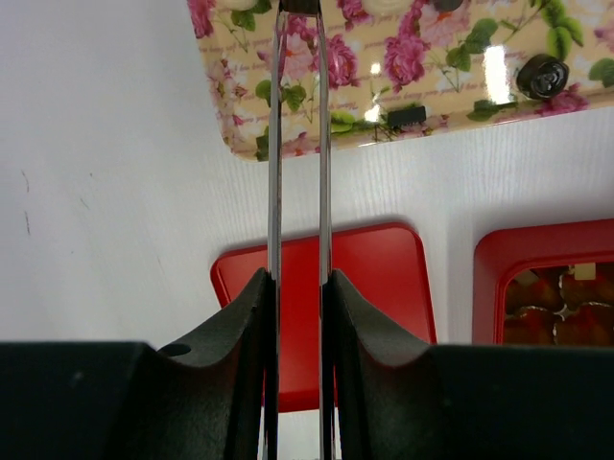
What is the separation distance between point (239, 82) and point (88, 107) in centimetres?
12.5

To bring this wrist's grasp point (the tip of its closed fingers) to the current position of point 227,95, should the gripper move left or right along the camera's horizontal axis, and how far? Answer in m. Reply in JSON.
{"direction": "left", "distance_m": 0.056}

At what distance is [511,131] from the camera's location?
0.273 meters

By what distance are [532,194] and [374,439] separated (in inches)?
11.20

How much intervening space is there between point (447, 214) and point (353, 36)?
151mm

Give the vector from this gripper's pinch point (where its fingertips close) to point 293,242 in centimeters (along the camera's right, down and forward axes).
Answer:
(-0.9, -0.9, 17.3)

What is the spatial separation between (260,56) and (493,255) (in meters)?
0.225

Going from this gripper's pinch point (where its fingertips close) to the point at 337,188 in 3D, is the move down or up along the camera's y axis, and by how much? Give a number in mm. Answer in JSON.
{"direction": "up", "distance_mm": 53}

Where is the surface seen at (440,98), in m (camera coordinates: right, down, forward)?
(0.094, -0.095, 0.266)

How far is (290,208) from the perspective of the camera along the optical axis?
1.027 ft

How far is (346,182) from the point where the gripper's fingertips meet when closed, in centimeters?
16.5

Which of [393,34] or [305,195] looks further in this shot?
[305,195]

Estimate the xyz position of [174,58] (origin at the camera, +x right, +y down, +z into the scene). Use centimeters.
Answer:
(-9.8, -12.7, 27.5)

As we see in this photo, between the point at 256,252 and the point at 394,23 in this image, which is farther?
the point at 256,252

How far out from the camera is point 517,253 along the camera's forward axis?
0.869 ft

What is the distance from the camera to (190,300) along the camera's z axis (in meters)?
0.361

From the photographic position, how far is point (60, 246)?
13.81 inches

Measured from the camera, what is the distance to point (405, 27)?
0.250m

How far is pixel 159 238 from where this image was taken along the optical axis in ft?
1.104

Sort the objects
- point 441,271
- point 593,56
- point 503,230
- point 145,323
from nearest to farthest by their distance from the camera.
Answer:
point 593,56 → point 503,230 → point 441,271 → point 145,323

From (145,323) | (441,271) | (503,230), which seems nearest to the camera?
(503,230)

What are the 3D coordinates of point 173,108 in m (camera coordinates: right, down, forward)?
(-0.104, -0.095, 0.290)

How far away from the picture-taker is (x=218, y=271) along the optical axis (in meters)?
0.342

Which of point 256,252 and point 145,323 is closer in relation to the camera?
point 256,252

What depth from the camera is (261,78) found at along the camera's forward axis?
27.2cm

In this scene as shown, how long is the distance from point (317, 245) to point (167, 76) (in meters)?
0.176

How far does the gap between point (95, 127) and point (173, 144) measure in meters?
0.065
